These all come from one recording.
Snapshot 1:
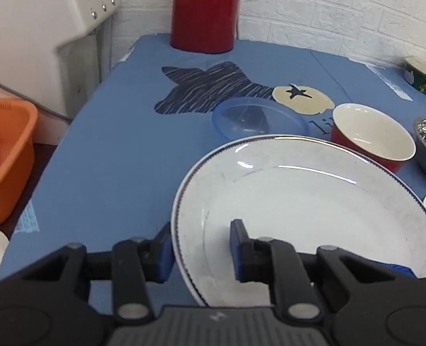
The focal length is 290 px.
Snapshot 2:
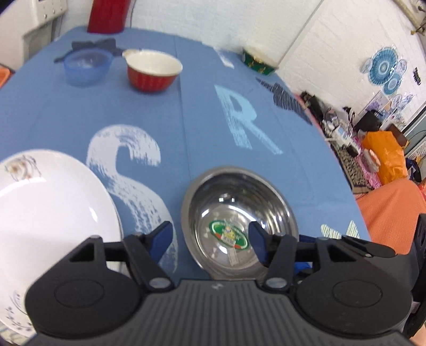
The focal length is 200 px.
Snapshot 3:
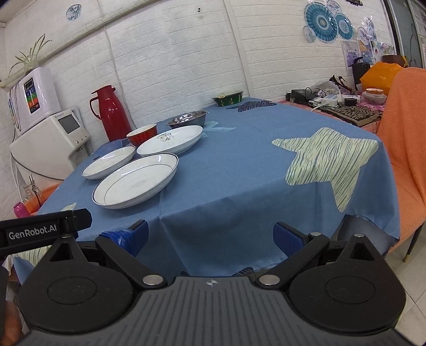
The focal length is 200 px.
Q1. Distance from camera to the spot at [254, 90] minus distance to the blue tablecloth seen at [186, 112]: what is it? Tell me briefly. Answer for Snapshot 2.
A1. Roughly 19 centimetres farther from the camera.

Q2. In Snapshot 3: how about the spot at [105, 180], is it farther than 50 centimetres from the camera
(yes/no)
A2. No

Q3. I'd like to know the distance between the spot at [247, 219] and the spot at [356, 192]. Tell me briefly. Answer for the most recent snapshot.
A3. Just about 23 centimetres.

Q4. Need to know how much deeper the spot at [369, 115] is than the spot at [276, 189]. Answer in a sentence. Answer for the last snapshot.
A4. The spot at [369, 115] sits 36 centimetres further back.

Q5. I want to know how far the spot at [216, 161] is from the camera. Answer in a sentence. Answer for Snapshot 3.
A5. That's 38 centimetres.

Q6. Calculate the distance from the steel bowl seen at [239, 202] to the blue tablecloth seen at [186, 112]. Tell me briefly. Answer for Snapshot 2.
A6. approx 19 centimetres

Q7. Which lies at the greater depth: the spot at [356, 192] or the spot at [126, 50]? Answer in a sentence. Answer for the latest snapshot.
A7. The spot at [126, 50] is further away.

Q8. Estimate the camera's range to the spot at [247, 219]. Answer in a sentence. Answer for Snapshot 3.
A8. Its depth is about 27 centimetres.

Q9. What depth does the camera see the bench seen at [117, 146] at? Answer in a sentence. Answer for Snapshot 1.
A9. That's 31 centimetres.

